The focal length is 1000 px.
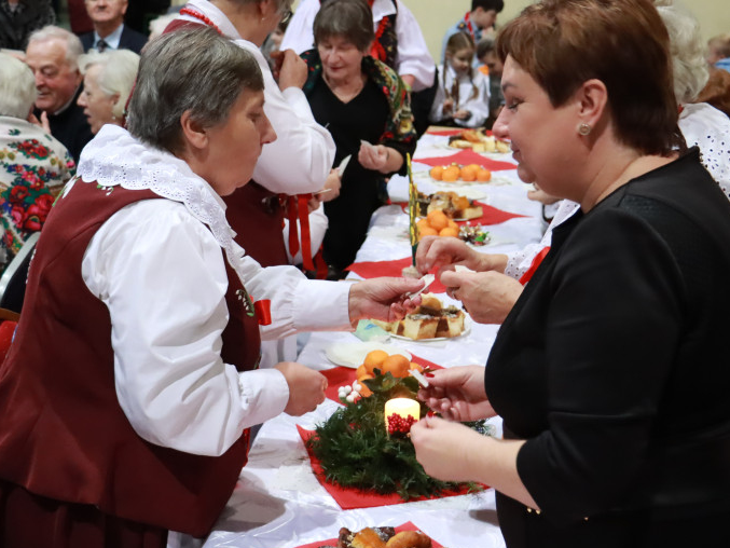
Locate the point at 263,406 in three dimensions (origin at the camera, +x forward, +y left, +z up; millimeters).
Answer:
(1655, 168, -219)

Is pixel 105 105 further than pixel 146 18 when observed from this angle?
No

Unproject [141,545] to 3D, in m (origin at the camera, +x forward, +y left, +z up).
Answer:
(1.69, 0.38, -0.46)

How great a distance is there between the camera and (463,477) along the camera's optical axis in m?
1.28

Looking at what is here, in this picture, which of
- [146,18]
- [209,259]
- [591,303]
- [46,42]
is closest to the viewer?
[591,303]

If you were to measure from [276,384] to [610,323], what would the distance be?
744mm

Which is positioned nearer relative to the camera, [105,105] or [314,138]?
[314,138]

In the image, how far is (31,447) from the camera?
1.68m

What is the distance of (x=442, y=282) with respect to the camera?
6.42 ft

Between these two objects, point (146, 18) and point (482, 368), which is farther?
point (146, 18)

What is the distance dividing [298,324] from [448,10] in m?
8.49

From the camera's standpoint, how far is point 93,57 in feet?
14.0

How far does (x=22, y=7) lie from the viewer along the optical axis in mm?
5340

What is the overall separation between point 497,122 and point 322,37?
263cm

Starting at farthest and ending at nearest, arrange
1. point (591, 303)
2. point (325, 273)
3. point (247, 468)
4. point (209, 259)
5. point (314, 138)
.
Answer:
point (325, 273), point (314, 138), point (247, 468), point (209, 259), point (591, 303)

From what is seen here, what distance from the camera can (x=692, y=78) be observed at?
1952mm

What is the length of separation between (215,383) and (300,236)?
1503 millimetres

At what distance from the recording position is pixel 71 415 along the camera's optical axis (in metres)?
1.64

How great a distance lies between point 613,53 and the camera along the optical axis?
114cm

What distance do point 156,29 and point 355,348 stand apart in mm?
2503

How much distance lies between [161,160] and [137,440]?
46 cm

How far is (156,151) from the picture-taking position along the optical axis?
65.3 inches

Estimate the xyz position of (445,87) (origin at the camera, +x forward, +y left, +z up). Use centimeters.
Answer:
(819, -66, 152)
